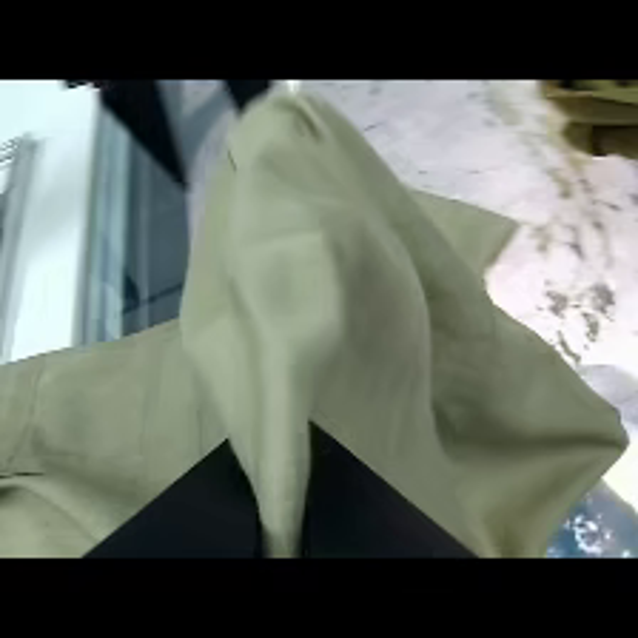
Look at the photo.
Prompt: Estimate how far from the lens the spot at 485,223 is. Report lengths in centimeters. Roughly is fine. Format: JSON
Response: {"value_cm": 47}

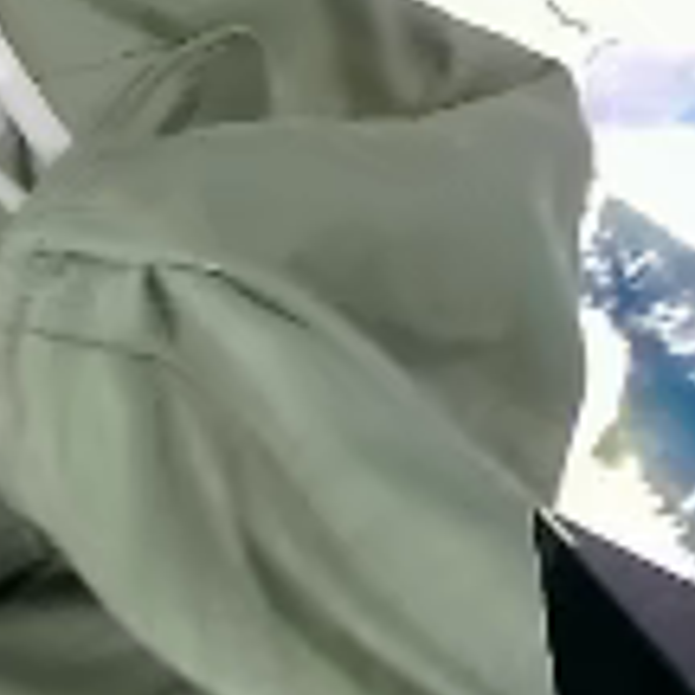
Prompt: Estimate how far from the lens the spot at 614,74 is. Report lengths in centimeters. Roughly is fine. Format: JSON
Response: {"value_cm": 54}

